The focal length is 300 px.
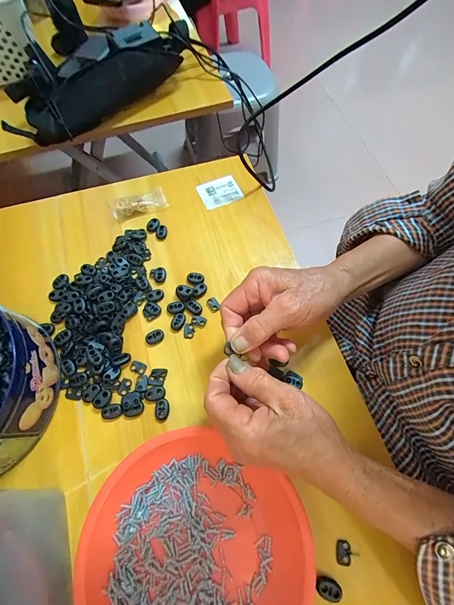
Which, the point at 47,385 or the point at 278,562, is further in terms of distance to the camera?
the point at 47,385

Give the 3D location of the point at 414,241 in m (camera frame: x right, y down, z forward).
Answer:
(0.201, -0.065, 0.318)

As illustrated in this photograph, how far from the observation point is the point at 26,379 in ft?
0.90

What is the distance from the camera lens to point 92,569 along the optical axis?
252 mm

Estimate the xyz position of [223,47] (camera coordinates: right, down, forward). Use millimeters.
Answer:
(-18, -1202, 1395)

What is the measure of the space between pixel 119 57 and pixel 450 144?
1.35 metres

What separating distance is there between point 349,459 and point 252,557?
0.14 meters

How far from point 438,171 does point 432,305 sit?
129.9cm

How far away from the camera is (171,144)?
109.9cm

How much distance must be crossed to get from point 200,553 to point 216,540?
17 millimetres

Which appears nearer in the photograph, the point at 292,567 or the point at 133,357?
the point at 292,567

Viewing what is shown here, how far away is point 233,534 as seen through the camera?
0.893ft

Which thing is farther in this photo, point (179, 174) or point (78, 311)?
point (179, 174)

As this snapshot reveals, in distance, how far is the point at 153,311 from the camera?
361 millimetres

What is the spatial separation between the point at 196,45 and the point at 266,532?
0.77 meters

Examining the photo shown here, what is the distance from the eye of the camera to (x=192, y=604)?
251 mm

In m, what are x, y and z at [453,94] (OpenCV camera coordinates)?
(0.876, -0.805, 1.143)

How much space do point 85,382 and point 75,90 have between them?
473mm

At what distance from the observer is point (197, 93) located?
0.58 m

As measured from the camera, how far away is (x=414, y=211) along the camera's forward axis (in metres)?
0.33

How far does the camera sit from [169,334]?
1.159 ft

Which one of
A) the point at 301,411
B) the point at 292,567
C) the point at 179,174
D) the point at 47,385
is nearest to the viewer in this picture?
the point at 301,411

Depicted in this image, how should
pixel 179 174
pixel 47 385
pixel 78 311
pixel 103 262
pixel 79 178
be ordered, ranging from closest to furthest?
pixel 47 385 → pixel 78 311 → pixel 103 262 → pixel 179 174 → pixel 79 178
